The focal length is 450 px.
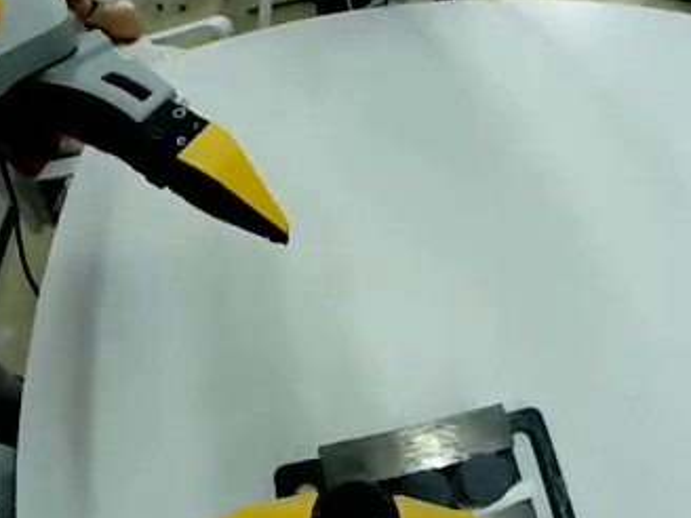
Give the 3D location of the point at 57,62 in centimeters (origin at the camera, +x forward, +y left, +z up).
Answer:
(14.6, 12.0, 8.5)

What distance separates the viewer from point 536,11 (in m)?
0.492

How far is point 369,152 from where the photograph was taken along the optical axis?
34.1 centimetres

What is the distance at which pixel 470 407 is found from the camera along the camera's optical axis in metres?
0.217

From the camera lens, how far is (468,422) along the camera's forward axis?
171 mm

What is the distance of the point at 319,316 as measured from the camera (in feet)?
0.850

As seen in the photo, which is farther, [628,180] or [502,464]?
[628,180]

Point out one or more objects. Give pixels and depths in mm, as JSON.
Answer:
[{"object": "rubber stopper", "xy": [354, 508], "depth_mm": 112}]

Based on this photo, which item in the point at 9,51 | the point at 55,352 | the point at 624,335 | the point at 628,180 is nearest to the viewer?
the point at 9,51

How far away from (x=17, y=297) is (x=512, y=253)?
5.307ft

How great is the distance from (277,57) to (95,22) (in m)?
0.583

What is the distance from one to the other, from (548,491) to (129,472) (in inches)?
8.85

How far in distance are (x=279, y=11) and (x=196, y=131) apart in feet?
8.399

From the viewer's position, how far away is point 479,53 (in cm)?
42.3

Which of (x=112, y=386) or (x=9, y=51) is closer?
(x=9, y=51)

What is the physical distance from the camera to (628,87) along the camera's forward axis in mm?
377

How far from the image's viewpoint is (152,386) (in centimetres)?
24.3

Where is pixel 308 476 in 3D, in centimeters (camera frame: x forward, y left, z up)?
(19.9, 1.8, -10.6)
